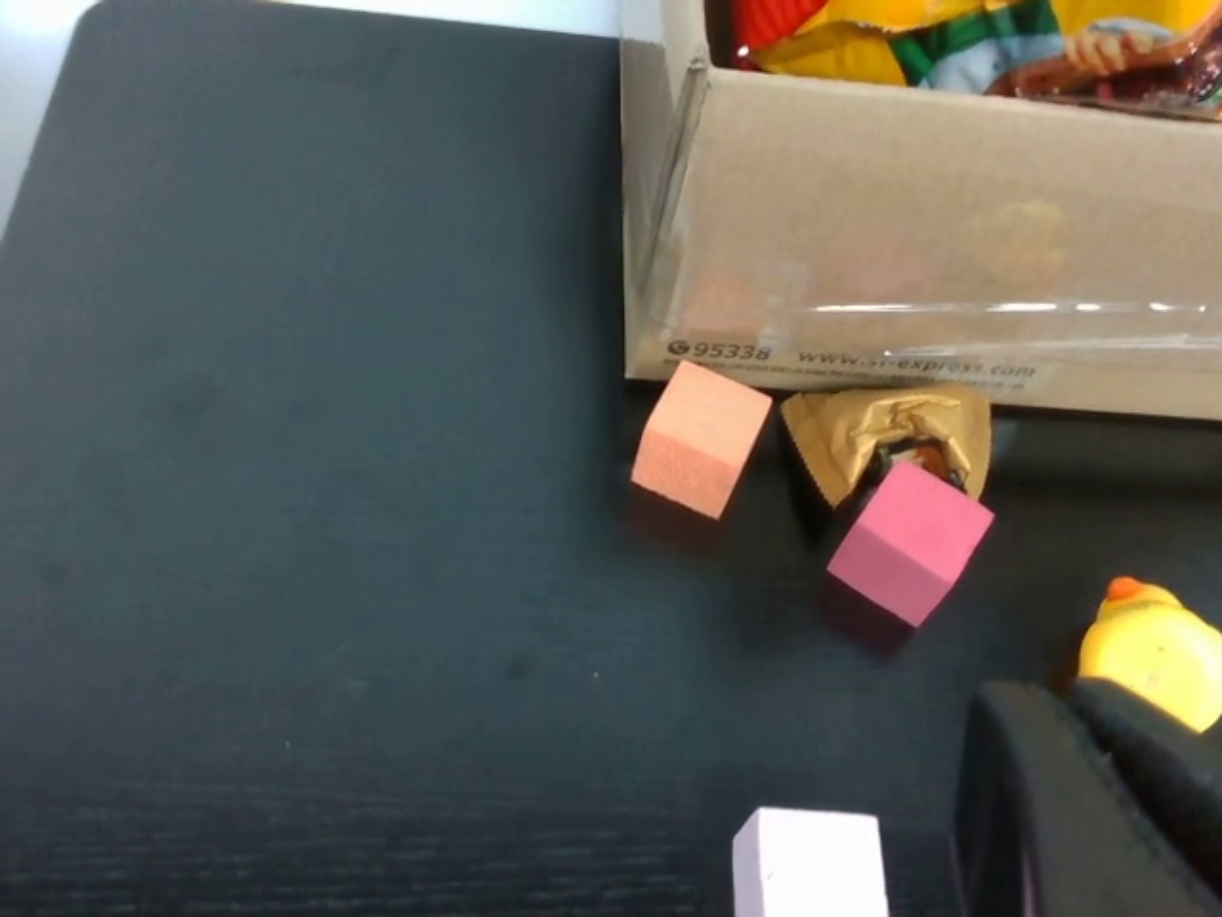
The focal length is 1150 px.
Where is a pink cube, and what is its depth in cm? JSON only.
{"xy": [909, 545], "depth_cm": 41.7}
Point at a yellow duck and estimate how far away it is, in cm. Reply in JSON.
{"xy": [1148, 644], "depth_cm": 40.5}
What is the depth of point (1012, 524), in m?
0.47
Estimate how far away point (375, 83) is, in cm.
57.7
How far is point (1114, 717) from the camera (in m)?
0.10
